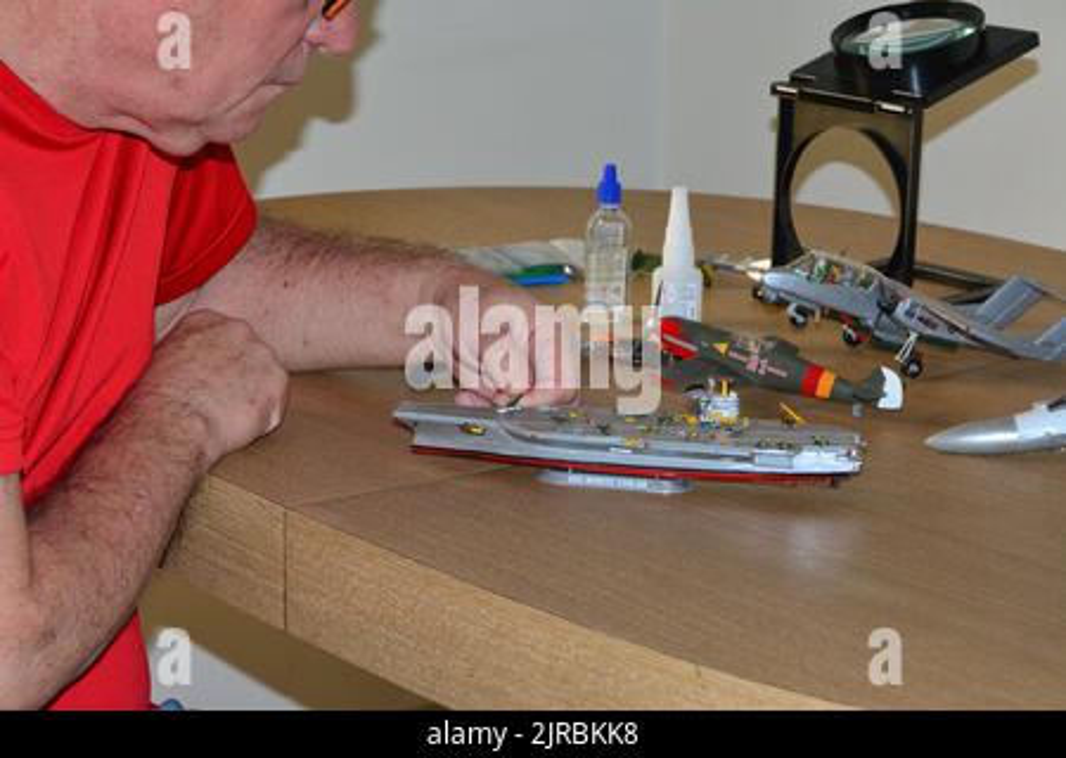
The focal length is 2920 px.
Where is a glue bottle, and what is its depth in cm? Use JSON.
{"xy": [607, 249], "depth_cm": 209.2}
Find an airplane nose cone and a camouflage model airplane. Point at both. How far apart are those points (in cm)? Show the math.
Airplane nose cone: at (977, 439), depth ~ 171.0 cm
Camouflage model airplane: at (763, 365), depth ~ 181.4 cm
Offset across the image ~ 12.4 cm
Depth offset = 181.4 - 171.0 = 10.4 cm
Distance = sqrt(offset across the image**2 + depth offset**2) = sqrt(12.4**2 + 10.4**2) = 16.2 cm
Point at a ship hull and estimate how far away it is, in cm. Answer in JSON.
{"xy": [638, 446], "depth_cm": 165.2}
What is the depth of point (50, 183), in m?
1.67
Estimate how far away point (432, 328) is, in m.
1.88
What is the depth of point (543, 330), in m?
1.81
